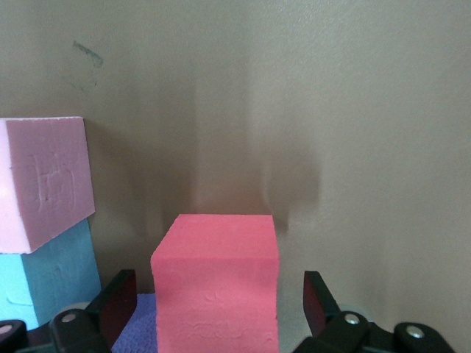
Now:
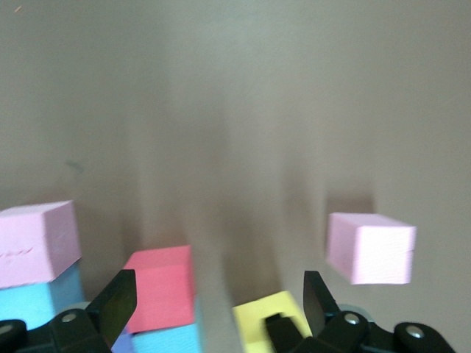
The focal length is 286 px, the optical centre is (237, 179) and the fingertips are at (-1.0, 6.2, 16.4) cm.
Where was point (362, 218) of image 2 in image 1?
out of view
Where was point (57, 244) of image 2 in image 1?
[43, 188]
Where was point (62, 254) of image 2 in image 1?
[53, 205]
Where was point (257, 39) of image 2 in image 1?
out of view
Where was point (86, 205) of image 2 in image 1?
[107, 127]
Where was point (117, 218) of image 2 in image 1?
[156, 152]
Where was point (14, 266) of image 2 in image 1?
out of view
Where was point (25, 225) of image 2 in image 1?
out of view
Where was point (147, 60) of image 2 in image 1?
out of view
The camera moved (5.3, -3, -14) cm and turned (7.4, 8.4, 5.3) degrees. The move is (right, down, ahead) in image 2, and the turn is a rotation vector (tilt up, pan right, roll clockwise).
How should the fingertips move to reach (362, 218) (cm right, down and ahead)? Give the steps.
In image 1: out of view, so can't triangulate
Depth ≈ 32.4 cm
Right of the camera = (x − centre x) × depth / focal length = (362 − 237) × 32.4 / 286 = 14.2 cm
Down from the camera = (y − centre y) × depth / focal length = (218 − 179) × 32.4 / 286 = 4.4 cm
Offset = (right, down, depth) − fingertips = (14.2, 4.4, 32.4) − (-1.0, 6.2, 16.4) = (15.2, -1.8, 16.0) cm
Is that point where the fingertips would close? no
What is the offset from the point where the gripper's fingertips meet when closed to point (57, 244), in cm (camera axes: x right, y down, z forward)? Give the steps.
In image 1: (43, 188)
Lens distortion: small
Without the rotation = (43, 188) rotated by (-7.4, -8.4, -5.3) degrees = (-26, 252)
Parallax in x = -26 − 57 = -83 px
Pixels from centre = -26 − 237 = -263 px
Depth = (focal length × move right − pixels from centre × move ahead) / parallax = (286 × 5.3 − (-263) × (-14)) / (-83) = (1515.8 − 3682) / (-83) = -2166.2 / (-83) = 26.1 cm
Right of the camera ≈ -16.7 cm
Down from the camera ≈ 6.0 cm
Offset = (right, down, depth) − fingertips = (-16.7, 6.0, 26.1) − (-1.0, 6.2, 16.4) = (-15.7, -0.2, 9.7) cm
Is that point where the fingertips would close? no
